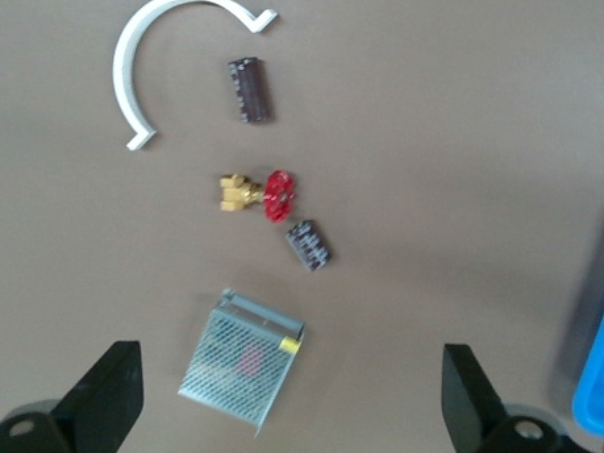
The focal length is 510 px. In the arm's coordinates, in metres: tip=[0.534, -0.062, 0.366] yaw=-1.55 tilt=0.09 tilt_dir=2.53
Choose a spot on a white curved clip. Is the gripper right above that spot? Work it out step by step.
White curved clip: pixel (133, 30)
Where the gripper would land: (333, 180)
Offset right in the image ≈ -0.192 m
Offset up in the image ≈ 0.154 m
Image right, in the arm's axes = (cos(yaw), sin(yaw)) = (cos(-1.55), sin(-1.55)) = (0.021, -1.000)
Image up, in the arm's axes = (-sin(yaw), cos(yaw)) = (1.000, 0.021)
Move = offset right * image right + offset up * image up = -0.192 * (0.021, -1.000) + 0.154 * (1.000, 0.021) = (0.150, 0.195) m
New position = tip + move = (0.534, -0.062) + (0.150, 0.195) = (0.684, 0.133) m
Length of the move = sqrt(0.150^2 + 0.195^2) = 0.246 m
Lined up (within 0.02 m)? 0.246 >= 0.02, so no
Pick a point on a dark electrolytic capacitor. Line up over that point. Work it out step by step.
Dark electrolytic capacitor: pixel (248, 73)
Where the gripper would land: (333, 180)
Offset right in the image ≈ -0.080 m
Offset up in the image ≈ 0.111 m
Image right, in the arm's axes = (cos(yaw), sin(yaw)) = (cos(-1.55), sin(-1.55)) = (0.021, -1.000)
Image up, in the arm's axes = (-sin(yaw), cos(yaw)) = (1.000, 0.021)
Move = offset right * image right + offset up * image up = -0.080 * (0.021, -1.000) + 0.111 * (1.000, 0.021) = (0.109, 0.082) m
New position = tip + move = (0.534, -0.062) + (0.109, 0.082) = (0.643, 0.020) m
Length of the move = sqrt(0.109^2 + 0.082^2) = 0.136 m
Already lined up (within 0.02 m)? 0.136 >= 0.02, so no
